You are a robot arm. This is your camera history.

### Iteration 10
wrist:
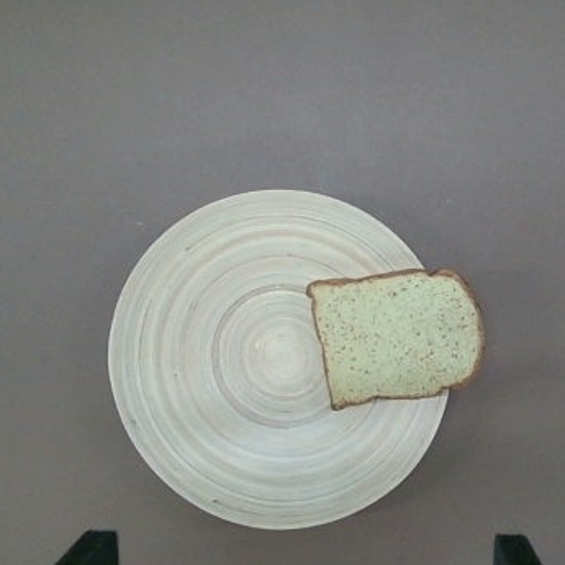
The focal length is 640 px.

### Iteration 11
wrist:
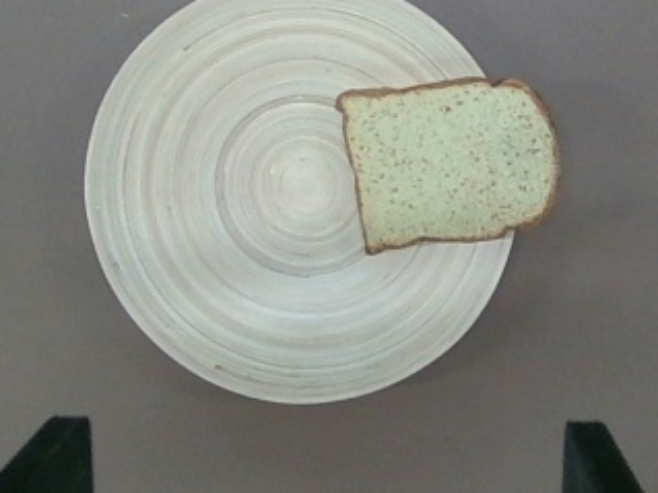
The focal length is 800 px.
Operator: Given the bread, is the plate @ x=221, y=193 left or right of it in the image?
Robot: Left.
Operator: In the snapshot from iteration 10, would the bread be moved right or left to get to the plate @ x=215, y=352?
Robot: Left.
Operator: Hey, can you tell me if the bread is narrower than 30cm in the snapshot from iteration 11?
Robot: Yes.
